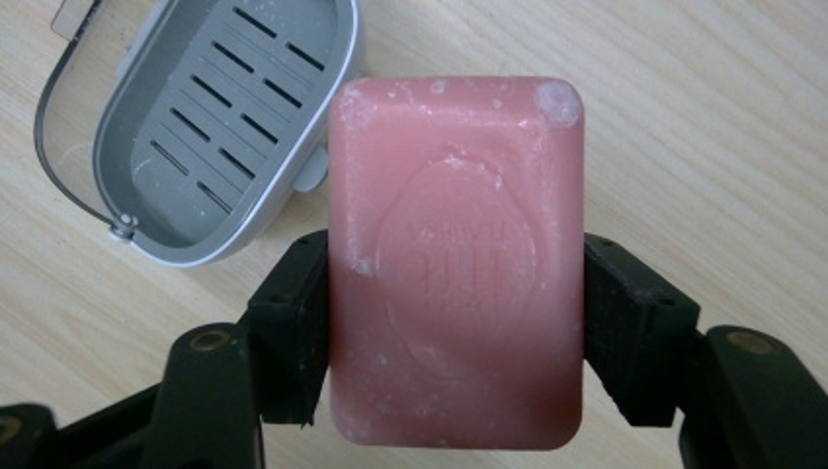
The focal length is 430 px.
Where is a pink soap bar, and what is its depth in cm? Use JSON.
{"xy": [455, 229], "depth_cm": 8.1}
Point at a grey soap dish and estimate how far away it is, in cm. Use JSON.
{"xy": [188, 92], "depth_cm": 17.7}
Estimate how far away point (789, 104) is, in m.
0.19
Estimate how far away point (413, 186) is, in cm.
8.1
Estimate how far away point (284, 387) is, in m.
0.07
